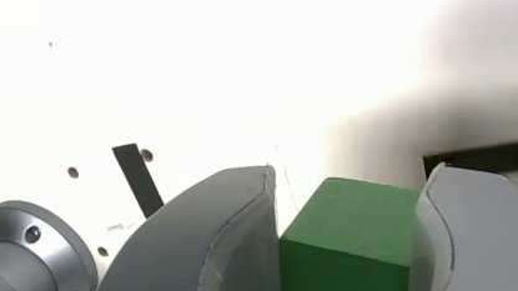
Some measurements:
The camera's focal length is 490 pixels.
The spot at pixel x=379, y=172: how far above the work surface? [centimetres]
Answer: 0.0 cm
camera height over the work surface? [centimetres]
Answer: 25.3 cm
